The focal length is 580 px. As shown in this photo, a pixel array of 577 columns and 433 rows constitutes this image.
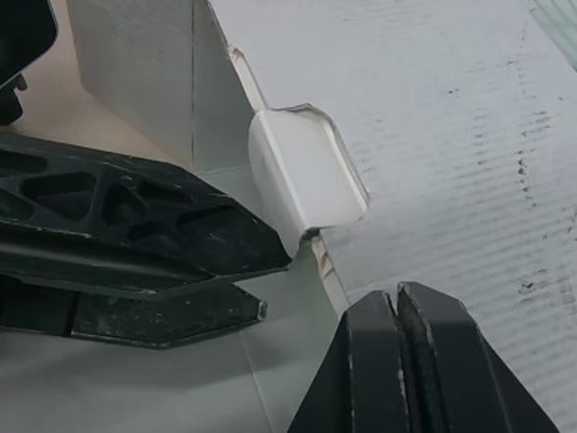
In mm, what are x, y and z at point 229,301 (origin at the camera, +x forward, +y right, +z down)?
(171, -17, 24)

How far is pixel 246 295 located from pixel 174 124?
2.85 inches

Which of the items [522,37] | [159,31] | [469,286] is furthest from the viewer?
[159,31]

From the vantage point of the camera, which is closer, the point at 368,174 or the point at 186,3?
the point at 368,174

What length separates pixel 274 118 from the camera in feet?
0.428

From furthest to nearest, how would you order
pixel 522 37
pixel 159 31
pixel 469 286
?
1. pixel 159 31
2. pixel 522 37
3. pixel 469 286

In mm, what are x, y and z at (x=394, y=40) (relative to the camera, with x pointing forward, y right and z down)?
(149, 27, -44)

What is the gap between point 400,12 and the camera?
15.5 cm

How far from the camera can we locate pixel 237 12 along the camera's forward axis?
0.490 ft

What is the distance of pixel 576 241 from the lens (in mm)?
121

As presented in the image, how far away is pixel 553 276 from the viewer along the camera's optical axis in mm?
114

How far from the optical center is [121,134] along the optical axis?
0.750 feet

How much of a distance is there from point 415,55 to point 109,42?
110mm

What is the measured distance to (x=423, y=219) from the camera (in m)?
0.120

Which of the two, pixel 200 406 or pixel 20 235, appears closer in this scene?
pixel 20 235

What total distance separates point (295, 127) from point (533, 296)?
0.061m

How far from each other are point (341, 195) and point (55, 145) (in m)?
0.058

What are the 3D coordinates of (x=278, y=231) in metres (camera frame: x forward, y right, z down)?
(0.131, -0.002, 0.003)

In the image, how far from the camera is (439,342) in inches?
2.80

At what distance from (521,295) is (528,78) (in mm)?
66

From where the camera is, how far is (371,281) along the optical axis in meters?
0.111

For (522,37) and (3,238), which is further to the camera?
(522,37)

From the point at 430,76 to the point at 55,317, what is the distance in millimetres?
119
